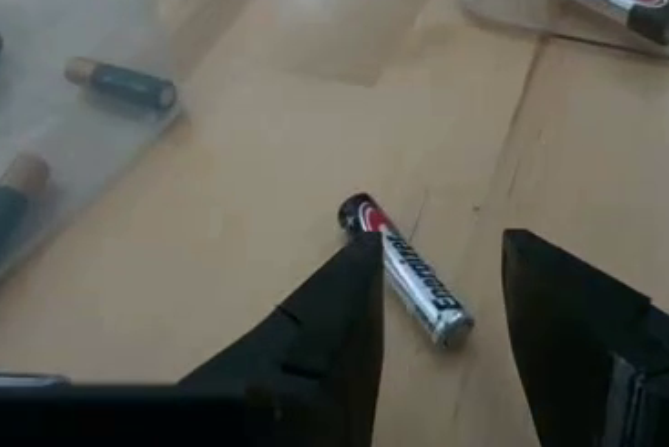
Operator: If the black-and-silver battery near <642, 8> is moved to line up with the still gripper, must that move be to the right? (Y/N)
Robot: N
Operator: in the image, relative to the silvery-grey battery near <432, 303>, is the black-and-silver battery near <642, 8> left or right?
Robot: right
Operator: With respect to the black-and-silver battery near <642, 8>, where is the silvery-grey battery near <432, 303> in depth from the camera: farther or closer?
Robot: closer
Operator: If the silvery-grey battery near <432, 303> were slid to the black-and-silver battery near <642, 8>, which way would it move in the image, down or up?
Robot: up
